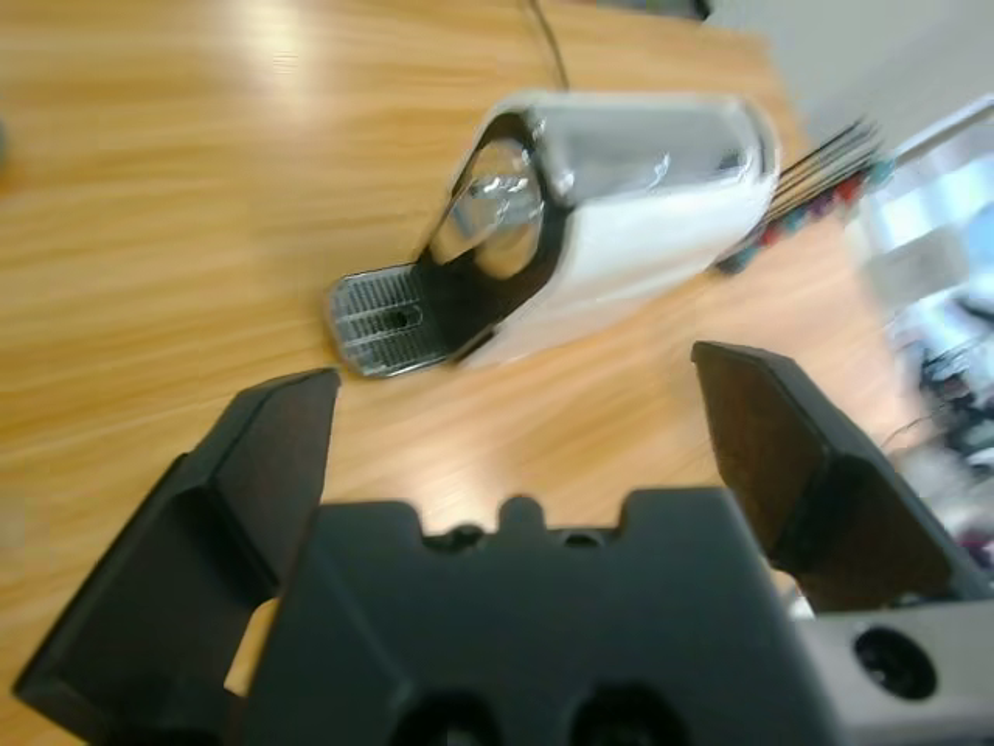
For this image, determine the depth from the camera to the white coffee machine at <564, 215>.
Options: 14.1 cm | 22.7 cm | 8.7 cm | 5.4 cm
22.7 cm
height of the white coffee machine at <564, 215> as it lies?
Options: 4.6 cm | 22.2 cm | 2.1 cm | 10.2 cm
22.2 cm
